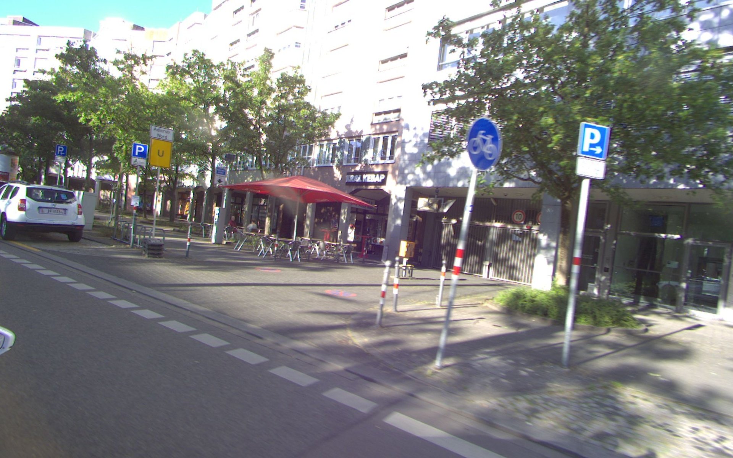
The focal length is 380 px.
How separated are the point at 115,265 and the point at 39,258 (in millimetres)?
1590

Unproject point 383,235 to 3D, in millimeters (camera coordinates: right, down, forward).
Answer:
(948, -241, 23275)

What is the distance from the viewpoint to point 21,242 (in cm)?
1076

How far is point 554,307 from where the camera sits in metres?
8.36

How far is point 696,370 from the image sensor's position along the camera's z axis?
5718 mm

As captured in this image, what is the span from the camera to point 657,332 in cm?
864

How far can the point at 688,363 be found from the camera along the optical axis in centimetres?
615

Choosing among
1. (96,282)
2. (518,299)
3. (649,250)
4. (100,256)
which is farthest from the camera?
(649,250)

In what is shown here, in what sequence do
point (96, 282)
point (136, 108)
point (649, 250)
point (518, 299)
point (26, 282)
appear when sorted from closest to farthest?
point (26, 282) < point (96, 282) < point (518, 299) < point (136, 108) < point (649, 250)

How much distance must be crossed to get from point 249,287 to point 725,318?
14428 mm

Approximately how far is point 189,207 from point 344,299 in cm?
3262

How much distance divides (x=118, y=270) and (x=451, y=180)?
12427mm

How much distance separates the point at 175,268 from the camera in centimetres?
936

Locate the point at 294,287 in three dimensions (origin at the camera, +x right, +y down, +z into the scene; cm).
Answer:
(-175, 109, 894)

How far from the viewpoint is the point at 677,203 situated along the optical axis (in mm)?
12945

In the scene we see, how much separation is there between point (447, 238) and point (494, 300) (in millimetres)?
11252

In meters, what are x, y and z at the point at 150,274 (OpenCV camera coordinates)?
(-4.76, 0.75, 8.23)

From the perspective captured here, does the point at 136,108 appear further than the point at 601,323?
Yes

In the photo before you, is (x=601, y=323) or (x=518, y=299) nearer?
(x=601, y=323)

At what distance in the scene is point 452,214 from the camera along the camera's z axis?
21245mm

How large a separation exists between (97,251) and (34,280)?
4.52 meters

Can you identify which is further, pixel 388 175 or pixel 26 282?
pixel 388 175

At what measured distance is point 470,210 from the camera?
22.7m
